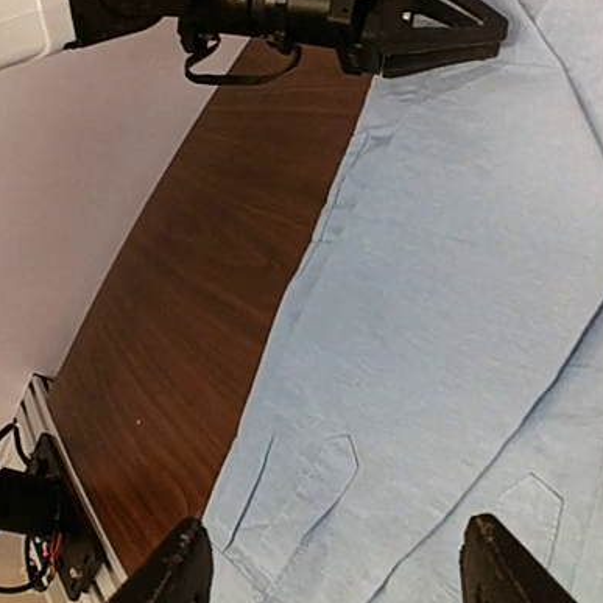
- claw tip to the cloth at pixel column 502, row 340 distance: 0.175m
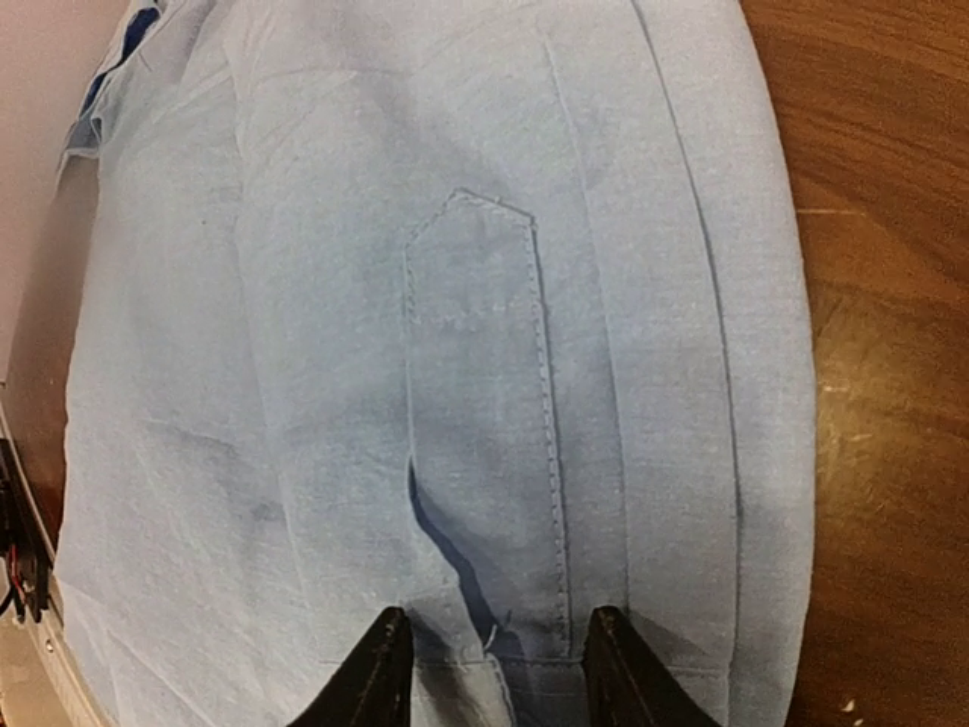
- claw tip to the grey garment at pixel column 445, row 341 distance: 0.065m
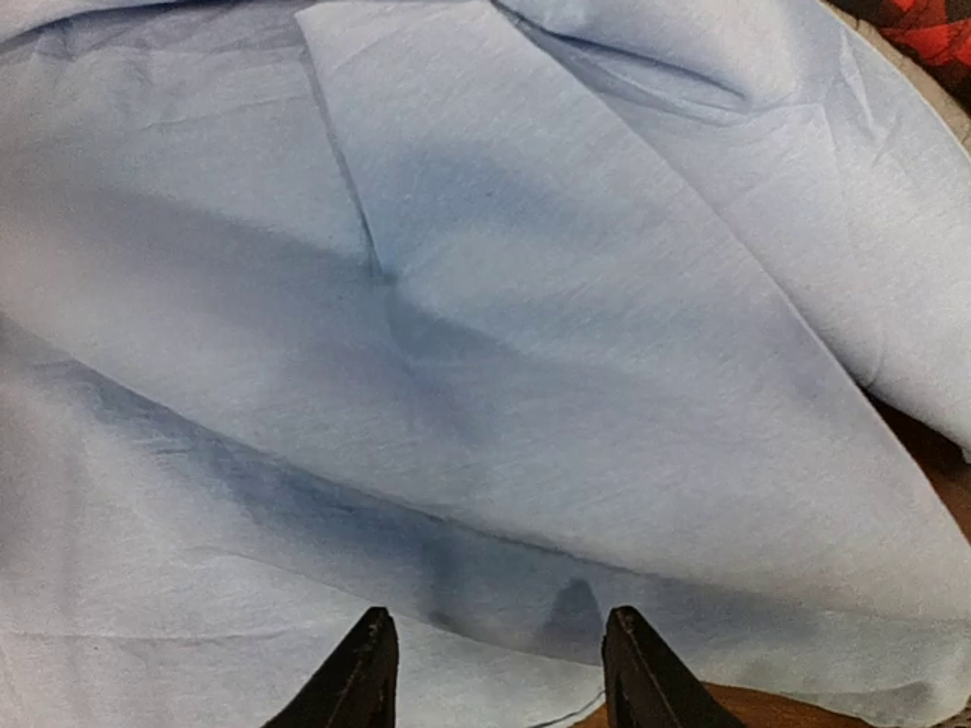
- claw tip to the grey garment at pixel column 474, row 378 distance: 0.075m
